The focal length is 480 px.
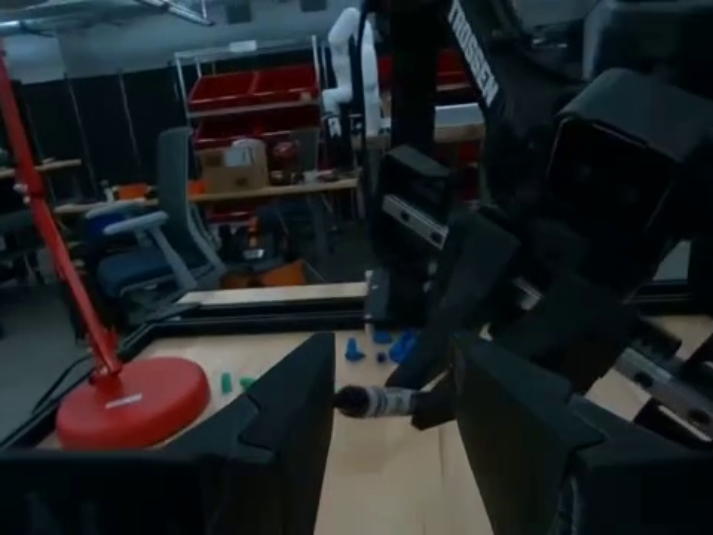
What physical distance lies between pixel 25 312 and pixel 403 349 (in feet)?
12.205

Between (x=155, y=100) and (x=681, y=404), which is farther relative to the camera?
(x=155, y=100)

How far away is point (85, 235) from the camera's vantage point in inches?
101.28

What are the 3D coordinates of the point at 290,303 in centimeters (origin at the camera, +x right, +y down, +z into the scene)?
(-9.9, 5.5, 72.1)

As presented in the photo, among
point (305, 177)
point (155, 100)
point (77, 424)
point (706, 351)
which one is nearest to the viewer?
point (706, 351)

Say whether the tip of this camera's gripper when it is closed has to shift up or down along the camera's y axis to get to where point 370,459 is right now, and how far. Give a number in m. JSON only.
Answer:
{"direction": "down", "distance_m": 0.140}

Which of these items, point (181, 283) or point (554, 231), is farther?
point (181, 283)

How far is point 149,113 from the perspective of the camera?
3963mm

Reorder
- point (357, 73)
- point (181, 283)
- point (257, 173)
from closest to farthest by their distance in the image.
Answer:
point (181, 283), point (357, 73), point (257, 173)

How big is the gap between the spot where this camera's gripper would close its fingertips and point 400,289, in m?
0.530

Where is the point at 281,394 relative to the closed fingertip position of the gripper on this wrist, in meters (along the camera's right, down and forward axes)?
(-0.022, -0.001, -0.037)

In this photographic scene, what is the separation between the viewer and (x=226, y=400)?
0.510 metres

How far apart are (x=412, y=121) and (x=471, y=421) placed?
1.501ft

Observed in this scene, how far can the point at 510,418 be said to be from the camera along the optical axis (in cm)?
7.6

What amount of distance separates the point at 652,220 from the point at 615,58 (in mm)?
85

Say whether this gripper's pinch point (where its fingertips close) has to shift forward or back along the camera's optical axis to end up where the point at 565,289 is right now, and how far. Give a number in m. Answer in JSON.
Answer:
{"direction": "forward", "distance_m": 0.066}

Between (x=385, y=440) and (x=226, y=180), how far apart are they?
2.407 m

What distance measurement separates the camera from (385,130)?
7.779 ft

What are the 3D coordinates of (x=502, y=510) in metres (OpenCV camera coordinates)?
(0.024, 0.041, 0.080)

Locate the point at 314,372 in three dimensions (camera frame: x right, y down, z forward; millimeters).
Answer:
(-7, 18, 81)

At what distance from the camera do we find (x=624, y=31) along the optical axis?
20.7 cm

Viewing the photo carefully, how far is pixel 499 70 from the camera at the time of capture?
0.320 meters

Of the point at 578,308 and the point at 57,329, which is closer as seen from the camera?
the point at 578,308

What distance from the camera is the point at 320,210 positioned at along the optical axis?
298.3cm

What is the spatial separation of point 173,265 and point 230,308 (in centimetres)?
150.0

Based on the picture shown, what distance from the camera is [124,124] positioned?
4.003 metres

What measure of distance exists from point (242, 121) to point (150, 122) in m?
0.914
